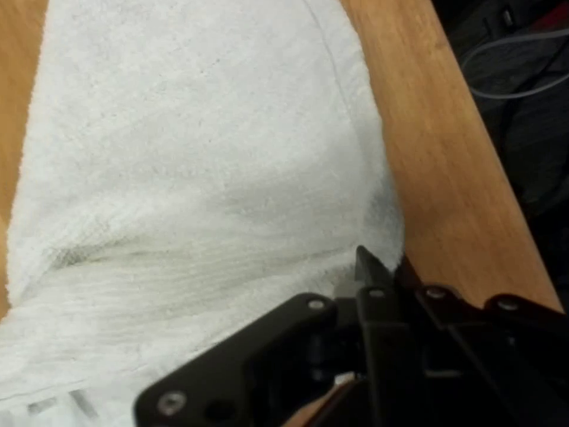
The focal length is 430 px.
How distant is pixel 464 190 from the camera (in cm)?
25.0

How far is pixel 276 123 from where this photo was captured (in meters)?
0.25

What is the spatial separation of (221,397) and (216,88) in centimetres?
19.8

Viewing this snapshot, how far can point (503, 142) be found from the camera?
1.02m

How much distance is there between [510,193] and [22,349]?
0.863 feet

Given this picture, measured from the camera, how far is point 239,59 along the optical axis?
0.25 m

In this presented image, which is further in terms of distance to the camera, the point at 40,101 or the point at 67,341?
the point at 40,101

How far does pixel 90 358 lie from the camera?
20.2cm

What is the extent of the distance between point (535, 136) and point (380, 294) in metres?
1.07

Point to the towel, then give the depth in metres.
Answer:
(194, 136), 0.252 metres

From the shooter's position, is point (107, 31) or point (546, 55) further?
point (546, 55)

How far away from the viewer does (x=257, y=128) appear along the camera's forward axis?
9.84 inches

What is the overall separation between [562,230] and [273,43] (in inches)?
38.86

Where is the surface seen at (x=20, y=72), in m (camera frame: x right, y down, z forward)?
(-0.162, -0.087, 0.276)

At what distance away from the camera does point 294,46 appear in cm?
24.6

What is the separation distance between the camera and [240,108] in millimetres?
250

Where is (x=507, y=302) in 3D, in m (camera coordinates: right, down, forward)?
(0.062, 0.025, 0.118)
